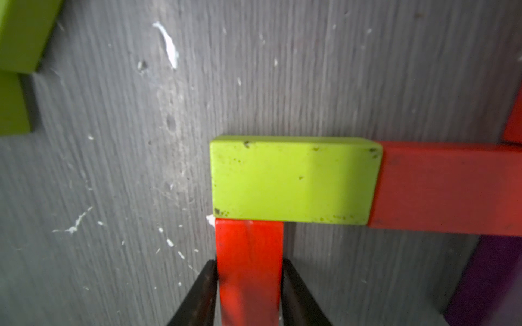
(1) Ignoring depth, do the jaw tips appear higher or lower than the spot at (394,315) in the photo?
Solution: Higher.
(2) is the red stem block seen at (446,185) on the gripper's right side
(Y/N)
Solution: Y.
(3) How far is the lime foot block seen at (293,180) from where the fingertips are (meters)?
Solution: 0.056
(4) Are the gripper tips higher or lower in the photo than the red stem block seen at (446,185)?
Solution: Lower.
